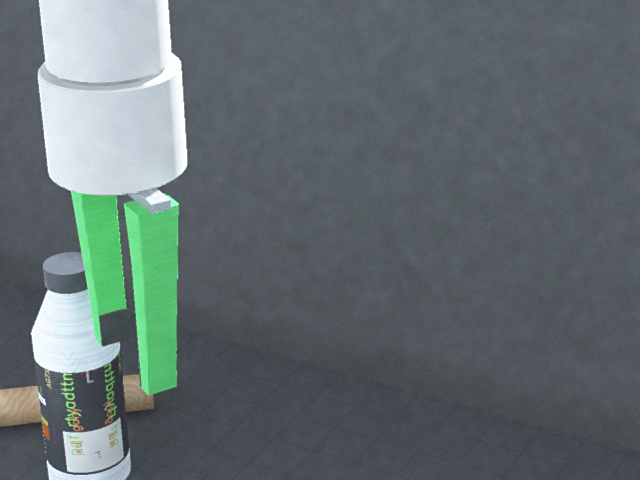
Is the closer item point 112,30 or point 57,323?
point 112,30

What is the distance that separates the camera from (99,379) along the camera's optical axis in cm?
91.7

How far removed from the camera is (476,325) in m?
1.071

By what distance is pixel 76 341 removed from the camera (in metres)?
0.903

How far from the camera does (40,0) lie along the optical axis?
0.741 meters

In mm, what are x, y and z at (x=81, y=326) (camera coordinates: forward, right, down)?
(903, -144, 52)

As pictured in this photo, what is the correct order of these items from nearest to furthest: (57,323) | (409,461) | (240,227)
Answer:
(57,323)
(409,461)
(240,227)

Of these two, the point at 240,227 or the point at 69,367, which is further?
the point at 240,227

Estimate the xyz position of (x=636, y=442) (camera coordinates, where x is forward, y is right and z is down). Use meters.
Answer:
(1.044, 0.220, 0.141)

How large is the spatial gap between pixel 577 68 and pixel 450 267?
0.183 metres

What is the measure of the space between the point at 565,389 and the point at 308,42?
30.3 centimetres

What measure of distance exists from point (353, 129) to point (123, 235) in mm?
248

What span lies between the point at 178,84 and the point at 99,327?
0.169m

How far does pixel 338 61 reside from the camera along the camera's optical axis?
103.9cm

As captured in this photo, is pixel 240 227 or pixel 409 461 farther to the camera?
pixel 240 227

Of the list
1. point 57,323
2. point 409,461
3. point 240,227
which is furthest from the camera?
point 240,227

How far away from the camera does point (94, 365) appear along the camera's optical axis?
0.912 m

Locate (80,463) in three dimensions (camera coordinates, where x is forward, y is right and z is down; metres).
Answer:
(0.938, -0.150, 0.140)

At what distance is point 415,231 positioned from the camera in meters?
1.065

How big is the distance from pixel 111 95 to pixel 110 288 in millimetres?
153

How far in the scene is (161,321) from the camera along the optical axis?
795 millimetres

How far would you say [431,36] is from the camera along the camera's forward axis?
995 mm

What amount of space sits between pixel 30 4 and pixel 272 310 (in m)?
0.301
